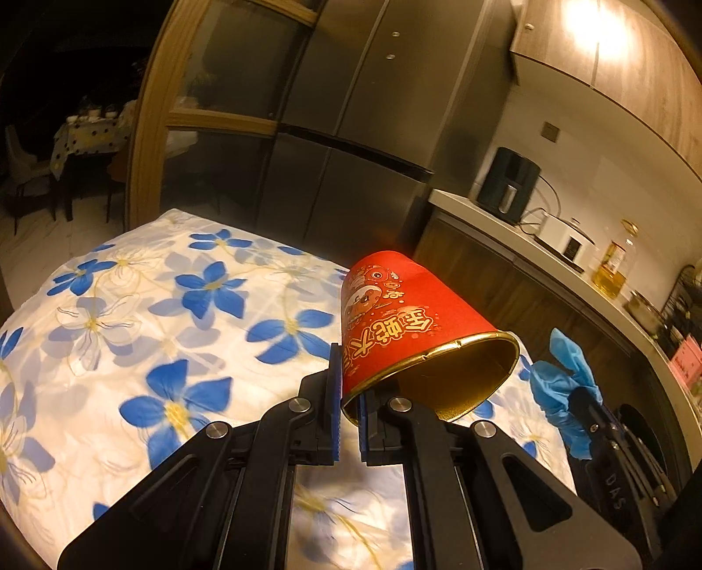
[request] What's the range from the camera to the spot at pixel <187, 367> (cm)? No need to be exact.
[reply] 20 centimetres.
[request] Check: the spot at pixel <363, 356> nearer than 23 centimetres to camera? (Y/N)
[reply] Y.
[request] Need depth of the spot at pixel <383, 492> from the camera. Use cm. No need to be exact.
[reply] 17 centimetres.
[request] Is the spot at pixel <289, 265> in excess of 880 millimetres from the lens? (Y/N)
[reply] N.
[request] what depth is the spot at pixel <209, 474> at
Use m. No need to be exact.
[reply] 0.05 metres.
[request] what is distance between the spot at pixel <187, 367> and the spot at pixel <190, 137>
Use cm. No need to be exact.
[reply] 101 centimetres.
